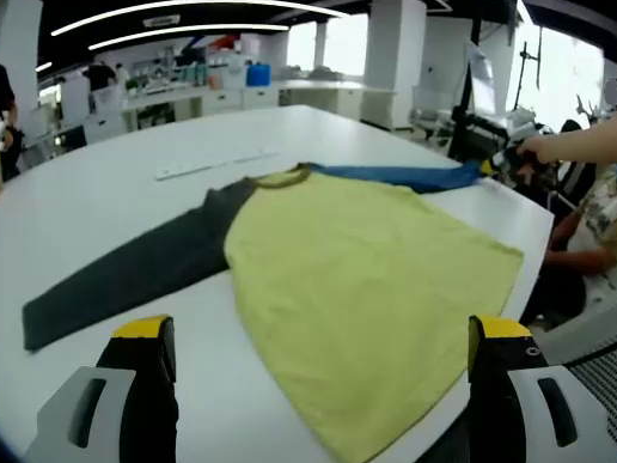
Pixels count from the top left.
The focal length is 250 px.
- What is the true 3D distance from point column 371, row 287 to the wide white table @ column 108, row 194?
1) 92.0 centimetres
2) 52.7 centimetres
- 2) 52.7 centimetres
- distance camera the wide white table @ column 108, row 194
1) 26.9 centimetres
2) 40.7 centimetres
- 2) 40.7 centimetres
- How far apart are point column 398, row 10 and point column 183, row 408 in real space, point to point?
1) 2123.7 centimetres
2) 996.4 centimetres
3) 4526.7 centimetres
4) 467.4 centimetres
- 4) 467.4 centimetres
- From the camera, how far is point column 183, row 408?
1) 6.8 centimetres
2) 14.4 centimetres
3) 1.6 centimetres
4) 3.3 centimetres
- 2) 14.4 centimetres
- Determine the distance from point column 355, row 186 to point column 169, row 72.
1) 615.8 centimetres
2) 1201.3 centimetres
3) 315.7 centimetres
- 1) 615.8 centimetres
